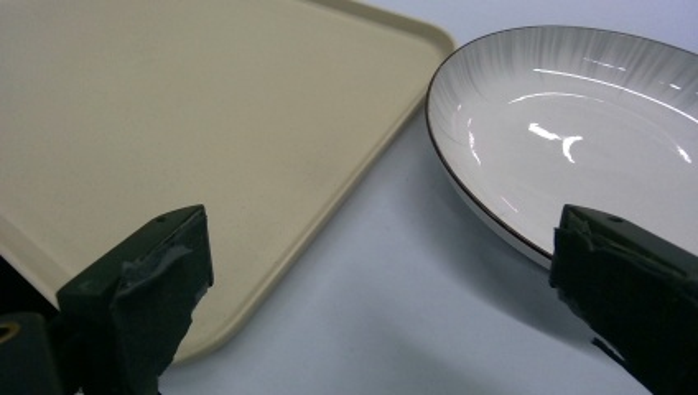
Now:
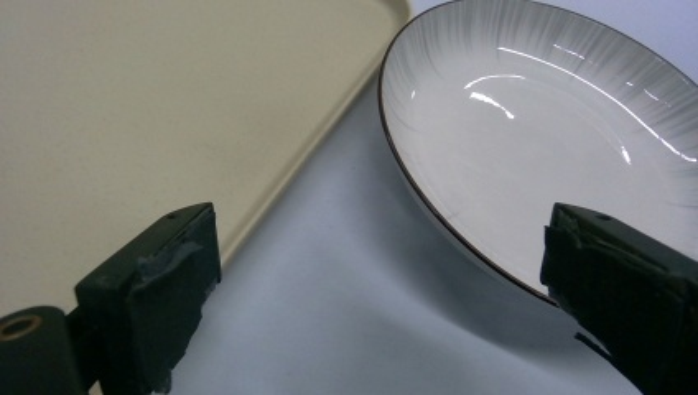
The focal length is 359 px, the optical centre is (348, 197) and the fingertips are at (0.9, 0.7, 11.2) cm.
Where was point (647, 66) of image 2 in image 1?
out of view
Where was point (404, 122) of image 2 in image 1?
[451, 137]
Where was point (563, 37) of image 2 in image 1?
[607, 54]
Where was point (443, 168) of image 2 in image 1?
[491, 176]
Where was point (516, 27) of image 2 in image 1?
[557, 50]
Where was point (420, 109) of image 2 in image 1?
[465, 125]
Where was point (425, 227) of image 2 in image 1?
[475, 227]
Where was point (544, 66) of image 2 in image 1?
[590, 83]
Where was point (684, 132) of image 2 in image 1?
out of view
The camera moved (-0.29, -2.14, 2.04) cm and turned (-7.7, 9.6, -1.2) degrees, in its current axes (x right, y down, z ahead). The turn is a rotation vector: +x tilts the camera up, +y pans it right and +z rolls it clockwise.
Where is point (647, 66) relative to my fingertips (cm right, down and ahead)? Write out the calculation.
Match in image 1: out of view, so can't triangulate
Estimated depth ≈ 20.5 cm
Right of the camera ≈ 17.3 cm
Down from the camera ≈ -7.5 cm
Offset = (right, down, depth) − fingertips = (17.3, -7.5, 20.5) − (0.9, 0.7, 11.2) = (16.4, -8.2, 9.3) cm
Would closing now pinch that exact spot? no
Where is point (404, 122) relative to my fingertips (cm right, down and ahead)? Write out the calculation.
Match in image 1: (451, 137)
Lens distortion: small
Corrected for the turn = (451, 137) rotated by (7.7, -9.6, 1.2) degrees = (392, 90)
Shift in y = 90 − 122 = -32 px
Pixels from centre = 90 − 197 = -107 px
Depth = (focal length × move down − pixels from centre × move ahead) ÷ shift = (359 × (-2.14) − (-107) × 2.04) ÷ (-32) = (-768.26 − (-218.28)) ÷ (-32) = -549.98 ÷ (-32) = 17.2 cm
Right of the camera = (x − centre x) × depth ÷ focal length = (404 − 348) × 17.2 ÷ 359 = 2.7 cm
Down from the camera = (y − centre y) × depth ÷ focal length = (122 − 197) × 17.2 ÷ 359 = -3.6 cm
Offset = (right, down, depth) − fingertips = (2.7, -3.6, 17.2) − (0.9, 0.7, 11.2) = (1.8, -4.3, 6.0) cm
Would closing now pinch that exact spot? no
